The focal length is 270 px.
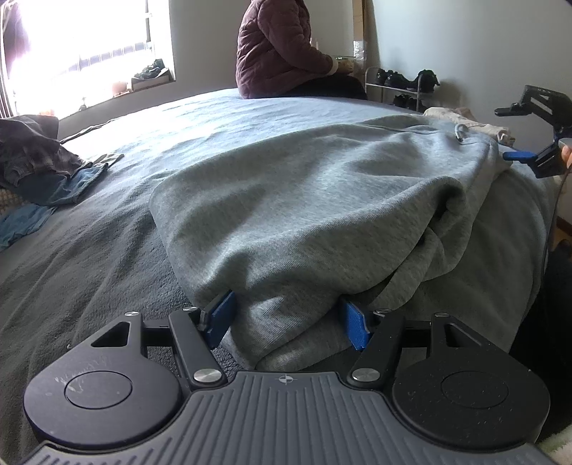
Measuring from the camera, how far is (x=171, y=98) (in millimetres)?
1904

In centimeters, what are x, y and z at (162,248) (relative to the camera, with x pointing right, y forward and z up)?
(-11.2, 21.9, -1.2)

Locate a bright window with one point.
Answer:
(89, 43)

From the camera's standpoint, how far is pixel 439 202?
6.25 inches

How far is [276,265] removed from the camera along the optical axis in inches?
5.62

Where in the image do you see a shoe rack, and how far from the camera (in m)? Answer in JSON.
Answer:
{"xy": [403, 86], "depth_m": 1.428}

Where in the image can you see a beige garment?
(464,116)

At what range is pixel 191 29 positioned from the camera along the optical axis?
1643 mm

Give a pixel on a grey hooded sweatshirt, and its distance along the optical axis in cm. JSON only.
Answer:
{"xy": [314, 200], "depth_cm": 22.1}

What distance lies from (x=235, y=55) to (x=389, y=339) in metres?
2.531

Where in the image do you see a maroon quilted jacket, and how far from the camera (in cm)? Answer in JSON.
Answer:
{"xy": [278, 50], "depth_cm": 89.6}

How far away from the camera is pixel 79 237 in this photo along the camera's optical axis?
24.0 cm

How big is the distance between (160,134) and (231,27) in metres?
1.963

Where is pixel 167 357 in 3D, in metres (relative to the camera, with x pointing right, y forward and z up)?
(-0.069, 0.131, -0.070)

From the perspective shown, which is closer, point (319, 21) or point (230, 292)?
point (230, 292)

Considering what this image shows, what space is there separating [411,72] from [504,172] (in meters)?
1.617

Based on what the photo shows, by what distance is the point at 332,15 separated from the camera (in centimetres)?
165.2

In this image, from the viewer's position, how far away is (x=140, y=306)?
166 millimetres

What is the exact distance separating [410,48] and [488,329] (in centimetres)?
195.1

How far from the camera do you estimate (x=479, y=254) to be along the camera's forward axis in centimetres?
19.2

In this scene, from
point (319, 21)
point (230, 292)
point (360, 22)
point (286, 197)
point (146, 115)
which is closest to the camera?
point (230, 292)
